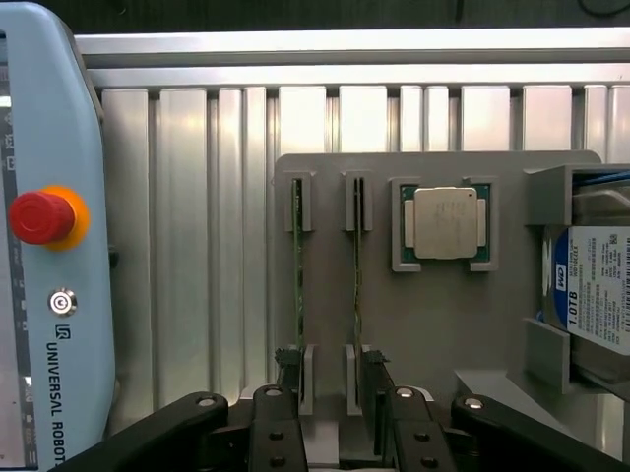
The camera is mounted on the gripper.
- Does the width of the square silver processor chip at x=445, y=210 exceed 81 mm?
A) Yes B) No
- B)
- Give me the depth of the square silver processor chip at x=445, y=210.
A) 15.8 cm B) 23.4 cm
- B)
